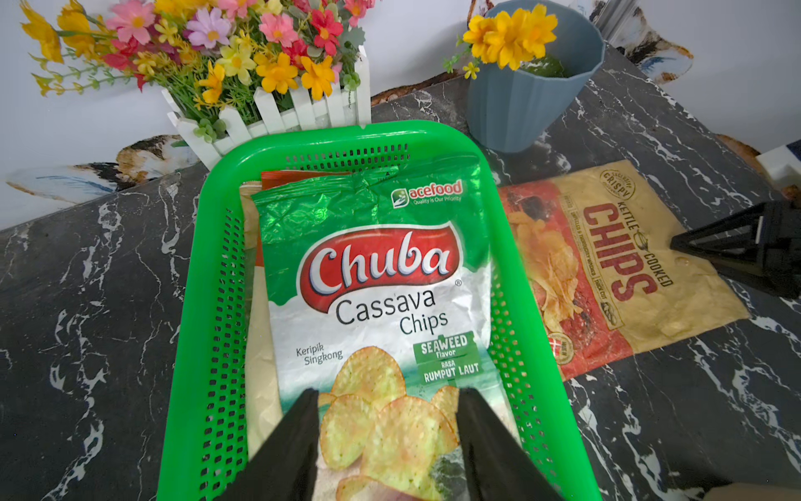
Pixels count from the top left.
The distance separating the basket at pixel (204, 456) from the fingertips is 17.5 centimeters.
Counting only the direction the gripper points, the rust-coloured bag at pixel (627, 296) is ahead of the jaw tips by 19.5 centimeters.
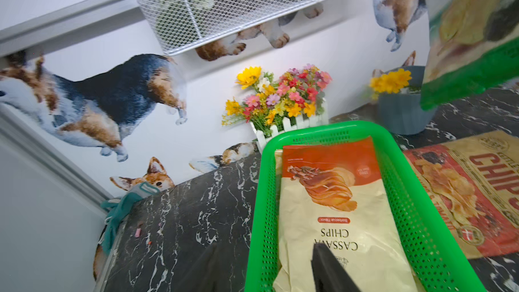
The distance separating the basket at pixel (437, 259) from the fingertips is 26.9 centimeters.
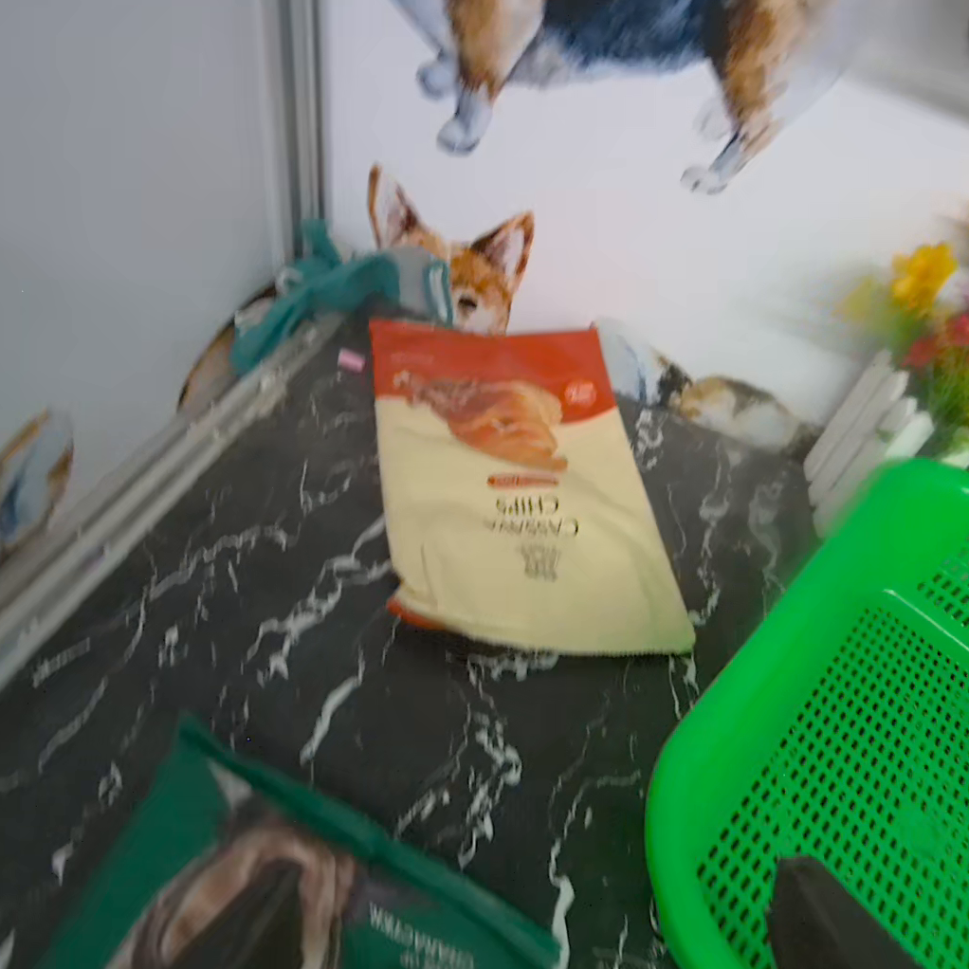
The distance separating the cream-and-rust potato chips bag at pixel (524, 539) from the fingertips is 32.6 centimeters.
